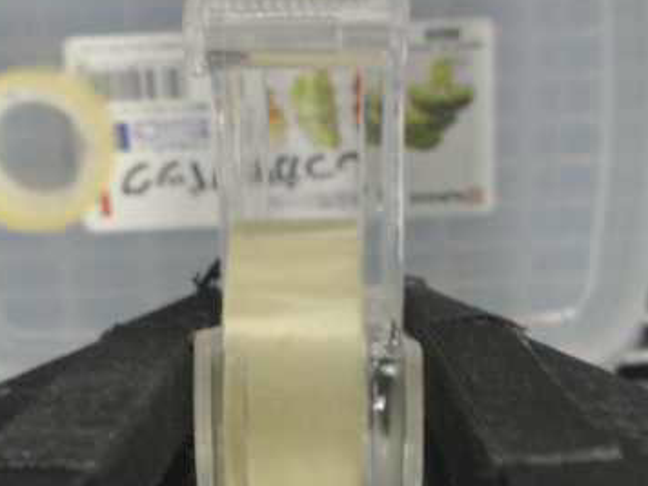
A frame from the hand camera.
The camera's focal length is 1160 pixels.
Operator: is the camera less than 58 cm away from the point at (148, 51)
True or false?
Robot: true
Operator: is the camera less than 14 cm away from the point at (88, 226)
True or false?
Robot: false
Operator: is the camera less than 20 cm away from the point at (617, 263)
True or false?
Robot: false
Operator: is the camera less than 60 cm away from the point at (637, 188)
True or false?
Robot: true
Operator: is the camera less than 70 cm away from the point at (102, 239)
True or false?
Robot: true
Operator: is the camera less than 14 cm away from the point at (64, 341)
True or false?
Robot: false
